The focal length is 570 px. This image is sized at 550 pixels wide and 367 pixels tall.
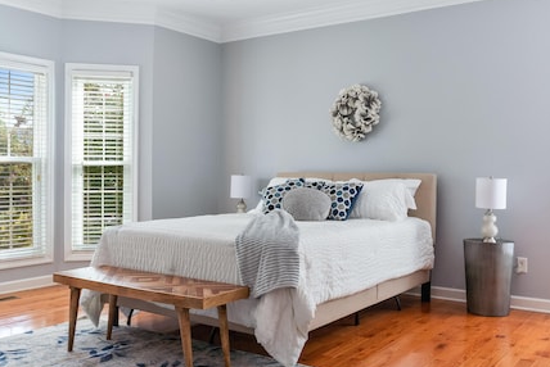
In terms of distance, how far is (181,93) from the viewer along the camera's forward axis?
5.81m

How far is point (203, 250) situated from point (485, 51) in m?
2.83

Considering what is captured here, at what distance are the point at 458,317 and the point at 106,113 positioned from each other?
3.65 m

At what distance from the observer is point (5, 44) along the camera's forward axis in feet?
16.2

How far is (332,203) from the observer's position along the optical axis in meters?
4.40

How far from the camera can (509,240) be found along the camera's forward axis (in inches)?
171

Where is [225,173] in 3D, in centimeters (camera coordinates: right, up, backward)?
(-54, 11, -624)

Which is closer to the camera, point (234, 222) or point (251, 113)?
point (234, 222)

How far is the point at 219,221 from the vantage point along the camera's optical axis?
4.12m

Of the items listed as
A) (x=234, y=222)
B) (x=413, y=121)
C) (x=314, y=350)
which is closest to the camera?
(x=314, y=350)

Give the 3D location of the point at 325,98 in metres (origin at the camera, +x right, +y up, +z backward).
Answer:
(0.49, 0.83, -5.43)

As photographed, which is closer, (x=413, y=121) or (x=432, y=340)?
(x=432, y=340)

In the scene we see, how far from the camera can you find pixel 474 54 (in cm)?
453

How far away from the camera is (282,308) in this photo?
3.02 m

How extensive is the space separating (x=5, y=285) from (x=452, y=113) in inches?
160

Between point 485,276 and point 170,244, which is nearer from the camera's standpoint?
point 170,244

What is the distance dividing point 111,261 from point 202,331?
75cm

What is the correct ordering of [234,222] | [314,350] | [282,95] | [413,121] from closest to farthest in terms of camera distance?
[314,350], [234,222], [413,121], [282,95]

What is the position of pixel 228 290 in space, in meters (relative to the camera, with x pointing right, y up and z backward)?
(-0.24, -0.55, -2.95)

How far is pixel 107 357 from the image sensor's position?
3.25 m

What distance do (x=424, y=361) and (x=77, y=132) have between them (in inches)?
149

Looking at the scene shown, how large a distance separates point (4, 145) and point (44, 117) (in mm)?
433

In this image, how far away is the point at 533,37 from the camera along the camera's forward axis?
4.25m
